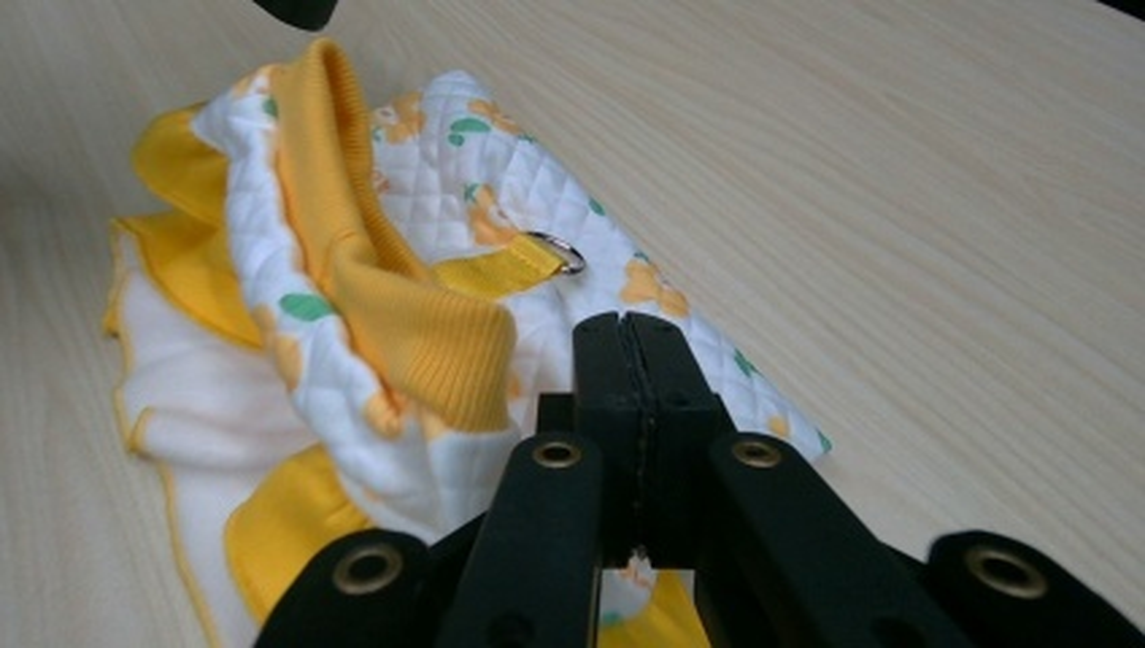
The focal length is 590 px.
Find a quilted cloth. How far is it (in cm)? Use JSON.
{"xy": [336, 373], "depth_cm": 9.6}
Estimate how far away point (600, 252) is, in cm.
20.0
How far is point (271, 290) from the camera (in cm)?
11.0
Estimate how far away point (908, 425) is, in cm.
19.4
